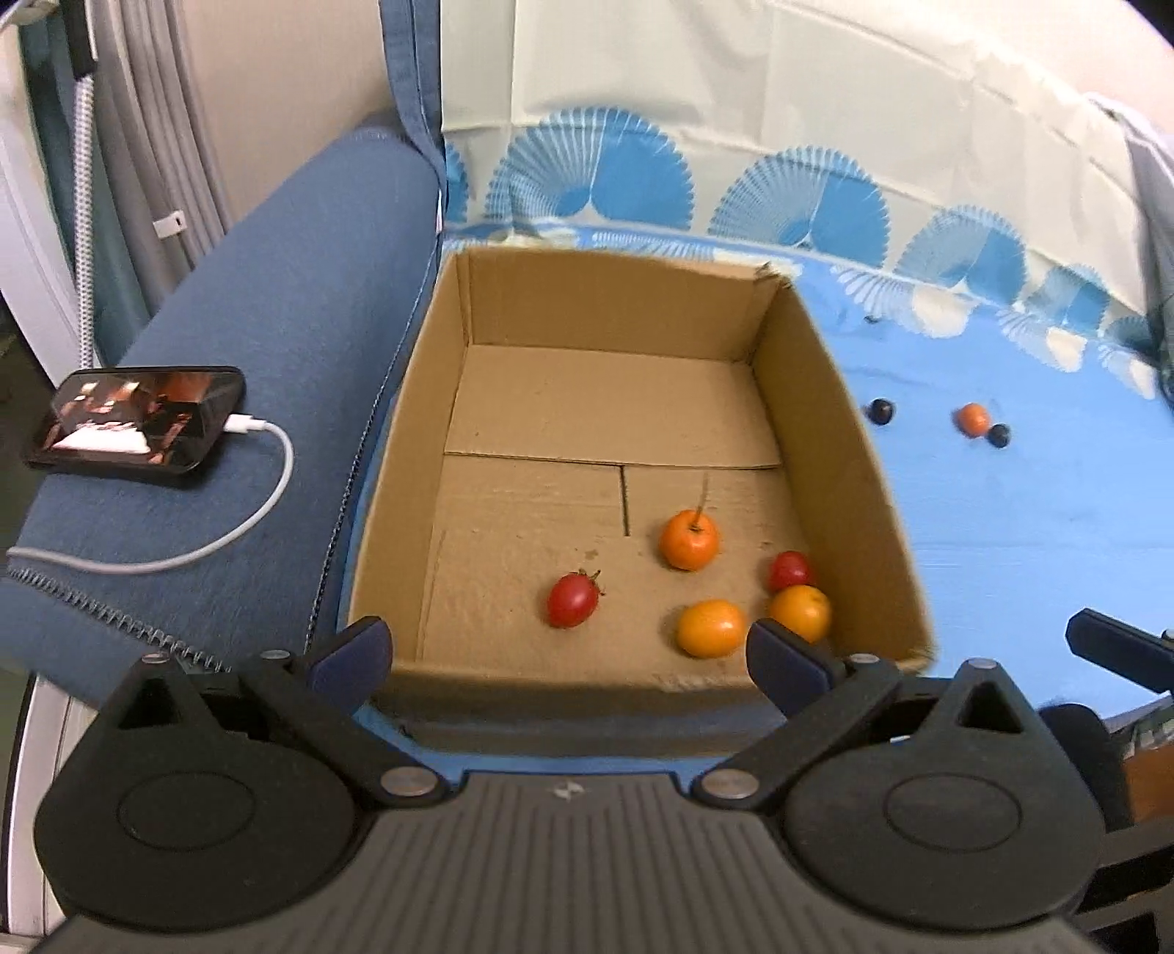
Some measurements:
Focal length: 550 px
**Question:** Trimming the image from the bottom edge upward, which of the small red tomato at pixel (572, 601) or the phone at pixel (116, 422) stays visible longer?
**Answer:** the phone

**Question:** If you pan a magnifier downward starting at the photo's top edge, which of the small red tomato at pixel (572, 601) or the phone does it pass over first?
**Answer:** the phone

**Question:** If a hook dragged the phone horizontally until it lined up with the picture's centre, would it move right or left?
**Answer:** right

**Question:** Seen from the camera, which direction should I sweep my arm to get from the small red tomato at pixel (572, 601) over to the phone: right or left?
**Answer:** left

